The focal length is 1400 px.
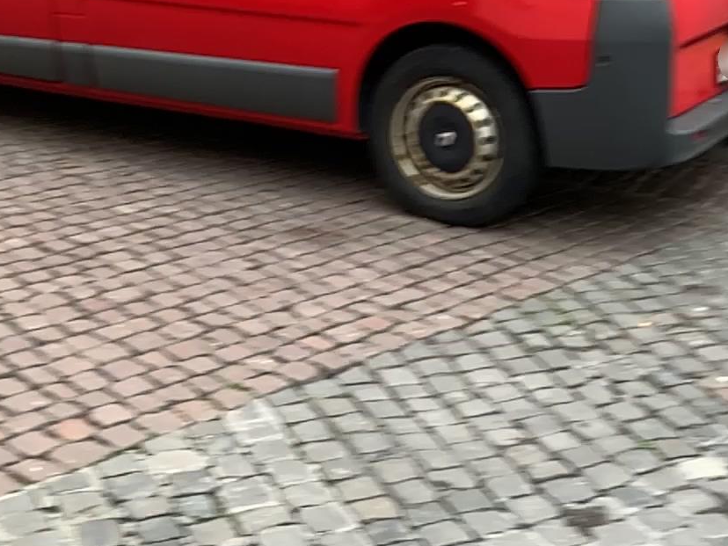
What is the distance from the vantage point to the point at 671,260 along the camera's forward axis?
183 inches

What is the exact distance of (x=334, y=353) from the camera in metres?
3.83

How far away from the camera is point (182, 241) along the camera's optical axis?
466 centimetres

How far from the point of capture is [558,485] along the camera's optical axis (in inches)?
123

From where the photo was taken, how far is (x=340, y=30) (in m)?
4.77

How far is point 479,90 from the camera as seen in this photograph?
15.3ft

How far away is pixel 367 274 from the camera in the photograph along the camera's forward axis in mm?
4412

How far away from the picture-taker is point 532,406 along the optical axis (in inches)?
139

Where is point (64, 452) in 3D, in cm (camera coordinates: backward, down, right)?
(-323, 41, -68)

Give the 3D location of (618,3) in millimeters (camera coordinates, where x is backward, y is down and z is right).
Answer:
(-4396, -854, 807)

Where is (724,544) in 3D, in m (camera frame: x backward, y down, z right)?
(-2.90, 0.56, 0.74)

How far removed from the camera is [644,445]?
3.34m
